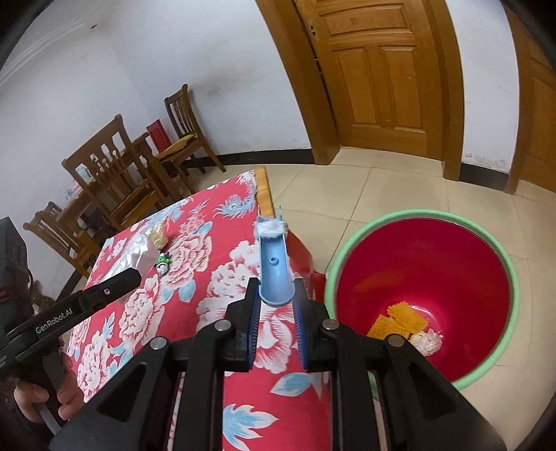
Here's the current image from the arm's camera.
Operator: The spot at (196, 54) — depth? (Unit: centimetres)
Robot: around 114.8 cm
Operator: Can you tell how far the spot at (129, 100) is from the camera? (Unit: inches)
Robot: around 71.8 in
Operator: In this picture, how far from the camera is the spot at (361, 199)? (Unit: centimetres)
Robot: around 107.5 cm
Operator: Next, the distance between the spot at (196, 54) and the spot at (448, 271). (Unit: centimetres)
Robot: around 190.2 cm
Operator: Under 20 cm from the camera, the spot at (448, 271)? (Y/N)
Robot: N
